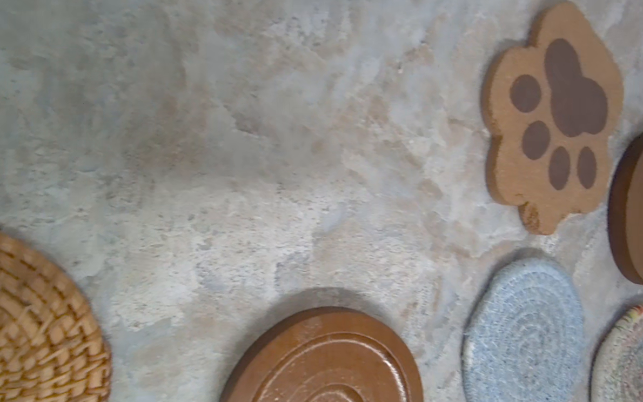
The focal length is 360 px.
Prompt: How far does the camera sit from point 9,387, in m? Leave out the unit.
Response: 0.117

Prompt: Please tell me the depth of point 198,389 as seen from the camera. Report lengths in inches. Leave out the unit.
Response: 5.8

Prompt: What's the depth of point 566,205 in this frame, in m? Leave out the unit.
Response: 0.243

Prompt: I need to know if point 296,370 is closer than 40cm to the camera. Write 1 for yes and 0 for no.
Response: 1

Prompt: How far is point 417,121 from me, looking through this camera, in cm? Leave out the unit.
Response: 19.9

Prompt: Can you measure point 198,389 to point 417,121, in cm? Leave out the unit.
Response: 16.2

